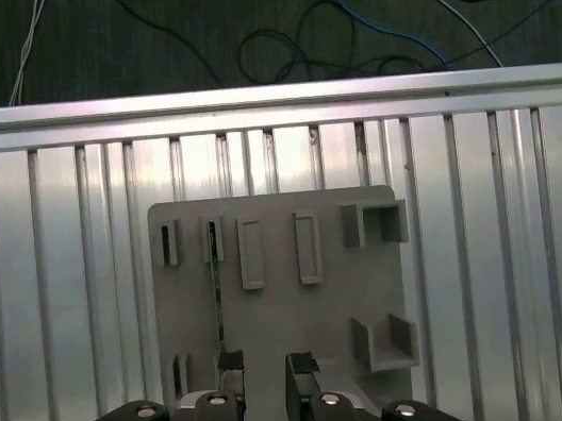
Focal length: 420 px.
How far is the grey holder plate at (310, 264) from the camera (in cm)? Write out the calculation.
Physical span ≈ 20.4 cm
Edge pixels: (159, 335), (404, 313)
Apparent span = √((404 − 159)² + (335 − 313)²) = 246 px
Distance = focal length × physical span / apparent span = 420 × 20.4 / 246 = 34.8 cm
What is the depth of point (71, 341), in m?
0.349
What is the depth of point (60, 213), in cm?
35.3
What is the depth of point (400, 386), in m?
0.352
